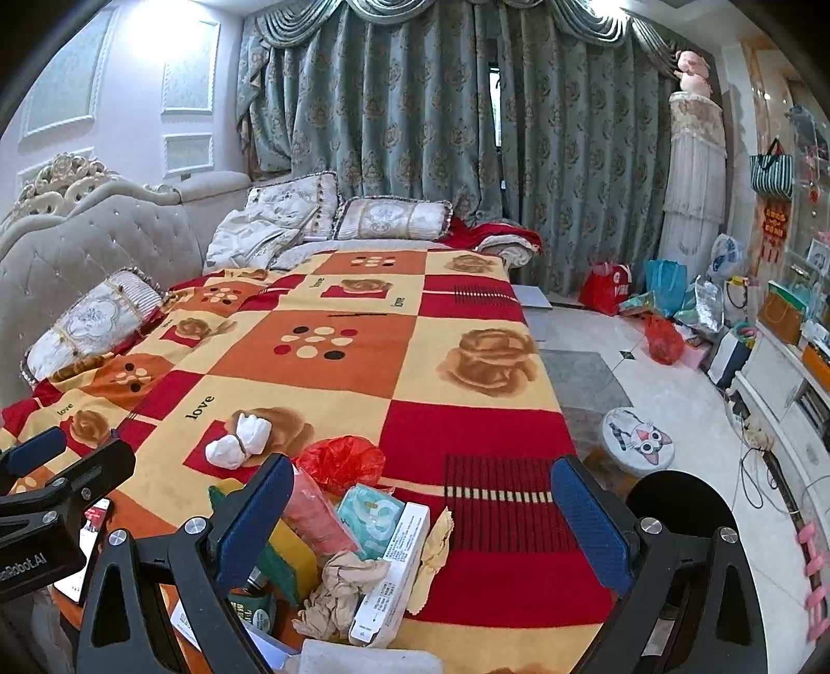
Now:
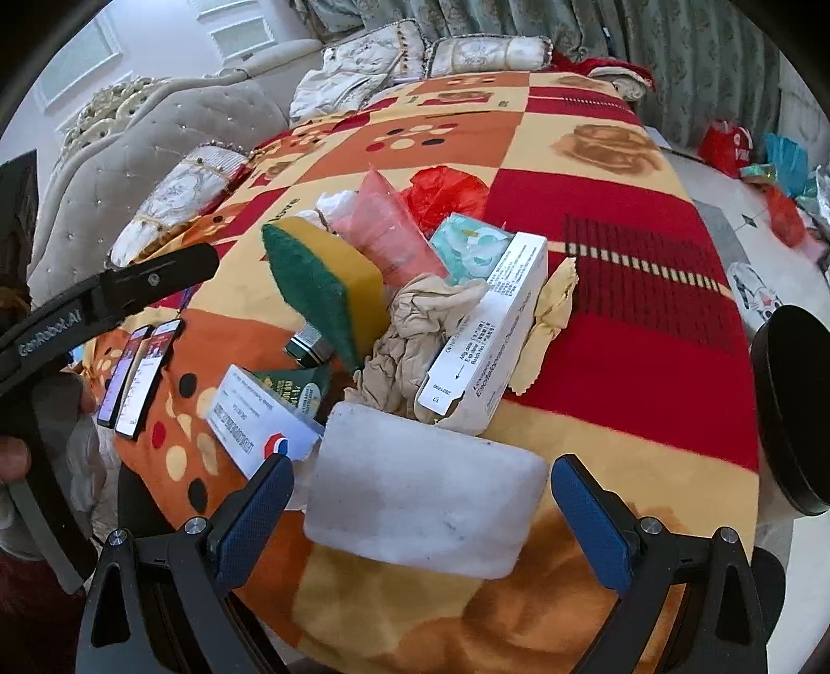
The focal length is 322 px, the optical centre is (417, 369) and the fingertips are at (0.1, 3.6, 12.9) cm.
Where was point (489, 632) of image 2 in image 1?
out of view
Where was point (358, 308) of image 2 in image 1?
[301, 578]
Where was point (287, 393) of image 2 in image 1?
[240, 613]
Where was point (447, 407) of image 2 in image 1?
[370, 638]
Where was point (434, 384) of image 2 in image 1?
[359, 625]
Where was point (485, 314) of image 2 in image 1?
[388, 577]
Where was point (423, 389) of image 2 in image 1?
[352, 628]
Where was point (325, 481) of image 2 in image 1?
out of view
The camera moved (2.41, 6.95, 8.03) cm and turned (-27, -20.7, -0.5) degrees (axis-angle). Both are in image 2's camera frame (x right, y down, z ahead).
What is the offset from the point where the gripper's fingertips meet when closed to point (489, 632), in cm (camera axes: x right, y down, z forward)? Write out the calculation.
In image 1: out of view, so can't triangulate
Depth by eye: about 11.1 cm
Right of the camera: about 3.4 cm
Down from the camera: about 12.5 cm
From the fingertips = (right, down, depth) - fingertips = (3.4, 12.5, 11.1) - (0.1, 3.6, 12.9) = (3.3, 8.9, -1.8) cm
Between the fingers? no
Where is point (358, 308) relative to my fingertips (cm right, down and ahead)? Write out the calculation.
In image 1: (301, 578)
Lens distortion: too large to triangulate
Depth by eye: about 15.0 cm
Right of the camera = (x - centre x) * depth / focal length = (358 - 417) * 15.0 / 322 = -2.7 cm
Down from the camera = (y - centre y) * depth / focal length = (308 - 369) * 15.0 / 322 = -2.8 cm
From the fingertips = (right, down, depth) - fingertips = (-2.7, -2.8, 15.0) - (0.1, 3.6, 12.9) = (-2.8, -6.4, 2.1) cm
Between the fingers? no
